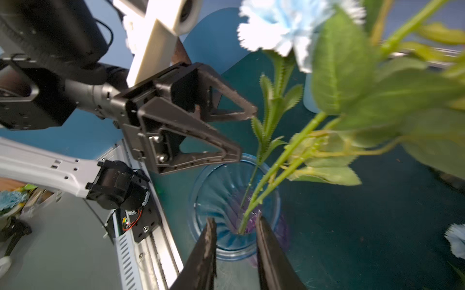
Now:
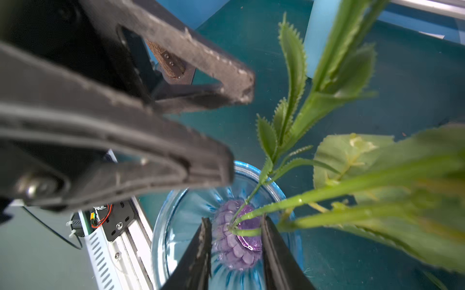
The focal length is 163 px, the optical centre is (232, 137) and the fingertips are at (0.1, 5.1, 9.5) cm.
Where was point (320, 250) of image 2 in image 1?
[322, 262]
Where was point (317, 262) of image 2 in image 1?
[320, 274]
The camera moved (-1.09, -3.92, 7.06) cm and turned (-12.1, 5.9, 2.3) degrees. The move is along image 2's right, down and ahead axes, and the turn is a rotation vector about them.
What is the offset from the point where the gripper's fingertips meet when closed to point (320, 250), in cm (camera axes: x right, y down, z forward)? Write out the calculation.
In image 1: (322, 262)
Lens distortion: small
Without the rotation = (322, 262) rotated by (12.1, -5.9, -2.3) degrees = (296, 208)
Disparity in y = 208 - 250 = -42 px
Pixels from centre = 208 - 137 = 71 px
Depth = (focal length * move down - pixels from centre * move ahead) / disparity = (163 * (-3.92) - 71 * 7.06) / (-42) = (-638.96 - 501.26) / (-42) = -1140.22 / (-42) = 27.1 cm
Right of the camera ≈ 14.6 cm
Down from the camera ≈ 17.5 cm
Offset = (right, down, depth) - fingertips = (14.6, 17.5, 27.1) - (0.1, 5.1, 9.5) = (14.5, 12.4, 17.6) cm
Would the fingertips close on that exact spot? no
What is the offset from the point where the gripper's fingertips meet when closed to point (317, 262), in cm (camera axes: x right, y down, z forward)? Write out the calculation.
In image 1: (320, 274)
Lens distortion: small
Without the rotation = (320, 274) rotated by (12.1, -5.9, -2.3) degrees = (294, 217)
Disparity in y = 217 - 262 = -45 px
Pixels from centre = 217 - 137 = 80 px
Depth = (focal length * move down - pixels from centre * move ahead) / disparity = (163 * (-3.92) - 80 * 7.06) / (-45) = (-638.96 - 564.8) / (-45) = -1203.76 / (-45) = 26.8 cm
Right of the camera ≈ 14.1 cm
Down from the camera ≈ 19.3 cm
Offset = (right, down, depth) - fingertips = (14.1, 19.3, 26.8) - (0.1, 5.1, 9.5) = (14.0, 14.2, 17.3) cm
Would the fingertips close on that exact spot? no
